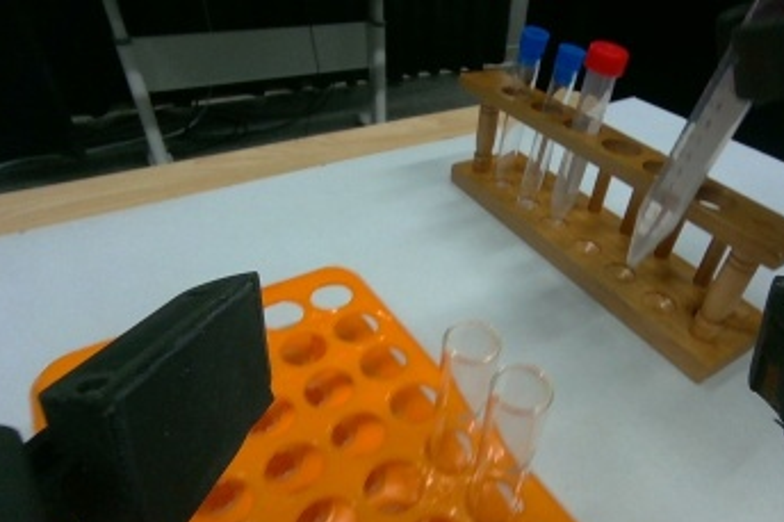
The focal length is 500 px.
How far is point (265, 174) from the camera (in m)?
0.428
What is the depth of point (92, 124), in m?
1.771
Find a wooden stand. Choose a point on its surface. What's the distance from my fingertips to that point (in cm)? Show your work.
Where the fingertips would meet: at (504, 307), depth ~ 11.4 cm
Wooden stand: at (675, 302), depth ~ 28.6 cm
Ahead = object depth - fingertip depth = 28.6 - 11.4 = 17.2 cm
Right of the fingertips ~ 11.4 cm
Down from the fingertips ~ 0.8 cm
Total distance = sqrt(ahead**2 + right**2 + down**2) = sqrt(17.2**2 + 11.4**2 + 0.8**2) = 20.7 cm
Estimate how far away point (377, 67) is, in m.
1.740
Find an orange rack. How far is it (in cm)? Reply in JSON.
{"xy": [320, 484], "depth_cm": 15.0}
